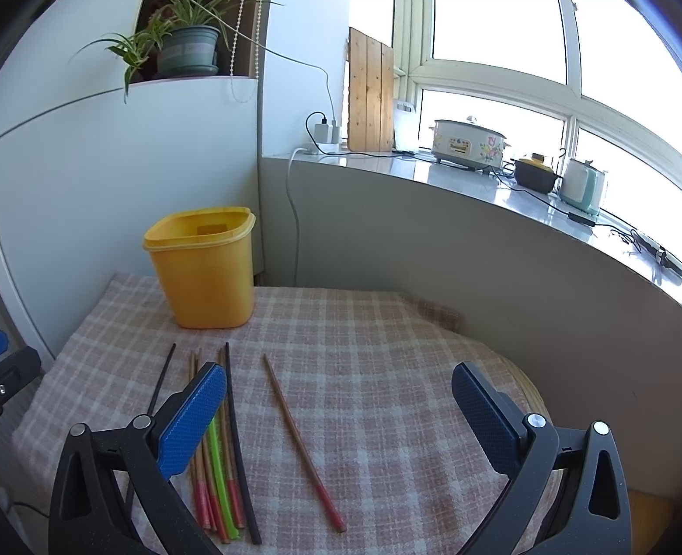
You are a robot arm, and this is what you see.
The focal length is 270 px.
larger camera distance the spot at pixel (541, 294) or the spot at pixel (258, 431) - the spot at pixel (541, 294)
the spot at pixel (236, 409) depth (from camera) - 0.243 meters
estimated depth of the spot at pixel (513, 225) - 0.313 meters
